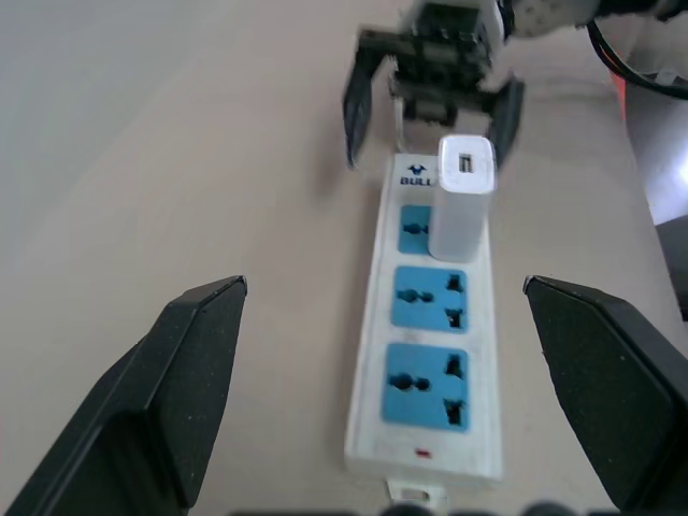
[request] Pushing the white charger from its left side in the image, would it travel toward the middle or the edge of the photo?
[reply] the edge
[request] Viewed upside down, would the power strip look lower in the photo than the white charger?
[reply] no
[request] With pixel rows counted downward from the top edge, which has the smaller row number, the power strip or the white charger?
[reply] the white charger
